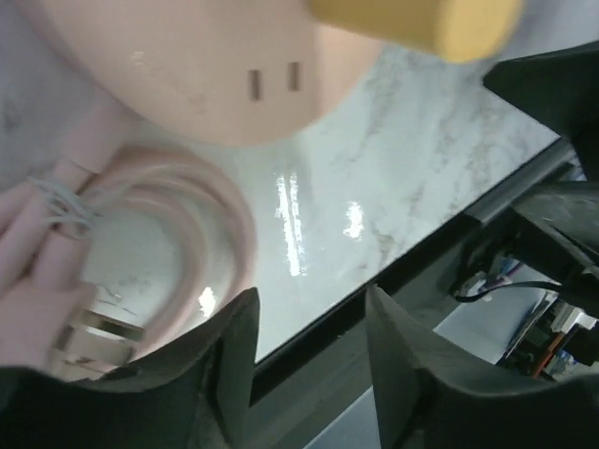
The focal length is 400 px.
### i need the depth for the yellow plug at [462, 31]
approx. 7.7 cm

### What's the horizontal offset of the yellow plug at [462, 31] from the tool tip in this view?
3.0 cm right

